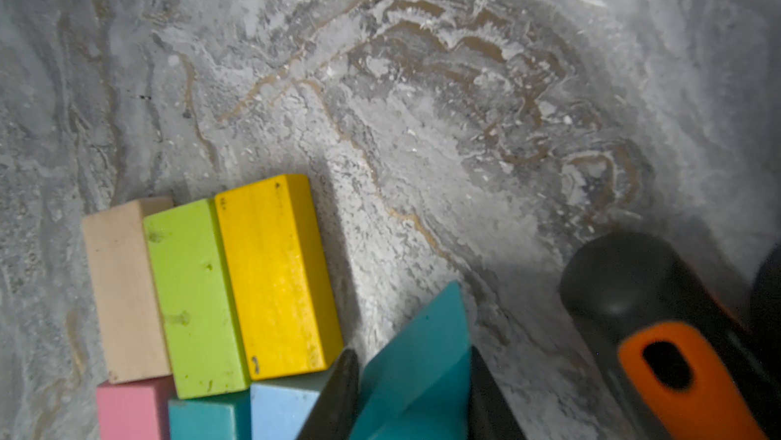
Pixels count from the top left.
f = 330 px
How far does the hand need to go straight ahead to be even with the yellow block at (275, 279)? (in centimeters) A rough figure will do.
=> Approximately 2 cm.
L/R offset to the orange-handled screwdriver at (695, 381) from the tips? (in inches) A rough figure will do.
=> 2 in to the right.
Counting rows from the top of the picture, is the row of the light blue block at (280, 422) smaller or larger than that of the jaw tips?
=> Larger.
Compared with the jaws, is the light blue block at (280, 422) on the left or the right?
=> Left.
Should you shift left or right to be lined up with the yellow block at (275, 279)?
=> Left.
